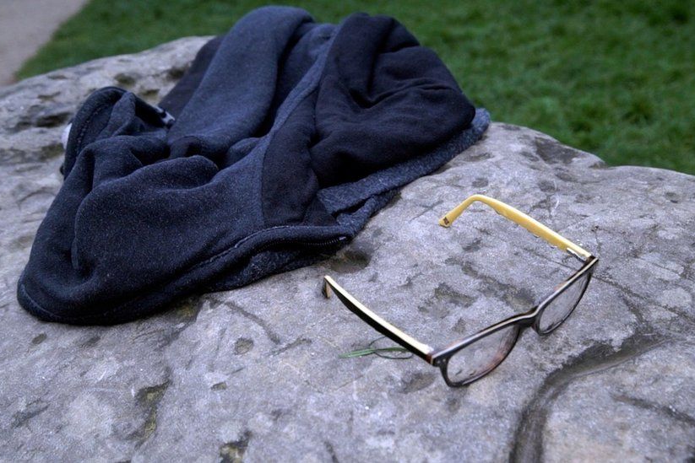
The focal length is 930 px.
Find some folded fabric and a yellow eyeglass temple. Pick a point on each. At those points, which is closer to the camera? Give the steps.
Folded fabric: at (241, 165), depth ≈ 73.0 cm
Yellow eyeglass temple: at (519, 222), depth ≈ 65.7 cm
Depths: 65.7 < 73.0
Closer to the camera: yellow eyeglass temple
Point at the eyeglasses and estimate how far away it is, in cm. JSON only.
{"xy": [497, 334], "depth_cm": 55.6}
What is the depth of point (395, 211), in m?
0.727
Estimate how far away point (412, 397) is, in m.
0.549
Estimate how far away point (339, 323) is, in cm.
61.0
